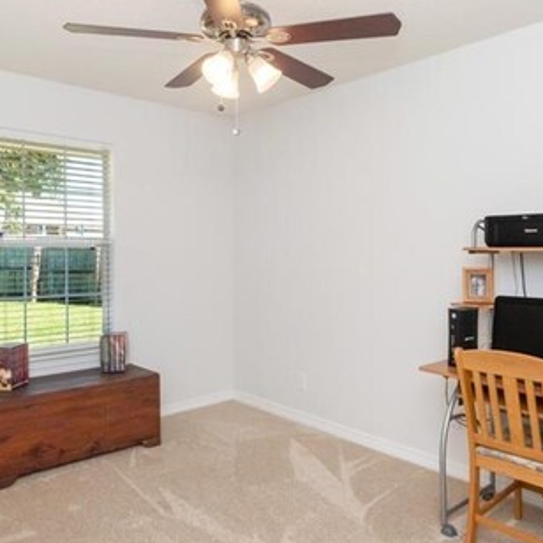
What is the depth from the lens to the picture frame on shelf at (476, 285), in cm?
293.2
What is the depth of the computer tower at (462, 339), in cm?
282.6
